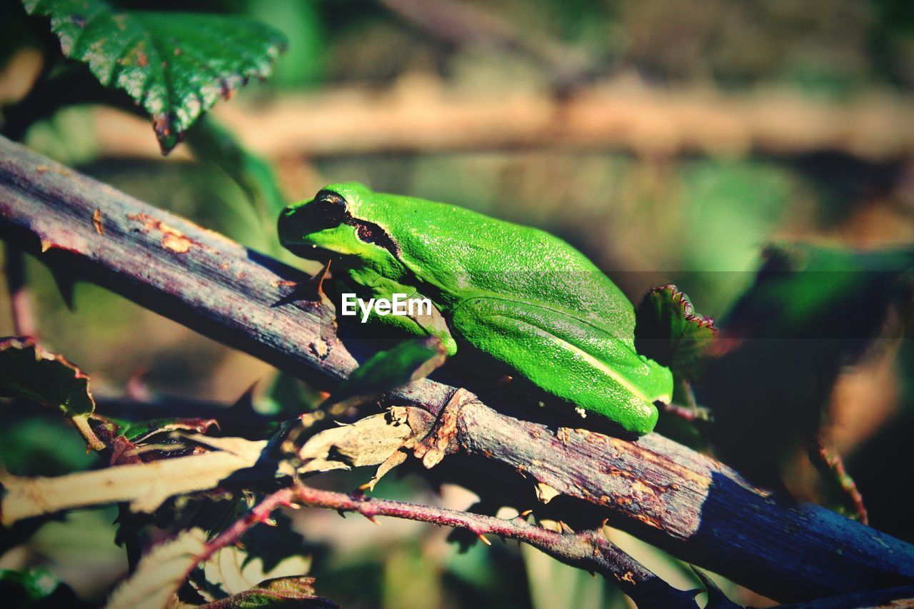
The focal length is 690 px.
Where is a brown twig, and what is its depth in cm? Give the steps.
Location: (477, 524)
Endpoints: (261, 502), (692, 597)
Size in the image = √((692 - 261)² + (597 - 502)²) = 441 px
Real size ≈ 4.2 cm
Distance = focal length · real size / size in the image = 690 · 4.2 / 441 = 6.6 cm
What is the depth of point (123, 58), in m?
0.08
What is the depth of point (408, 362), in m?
0.07
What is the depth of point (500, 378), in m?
0.08
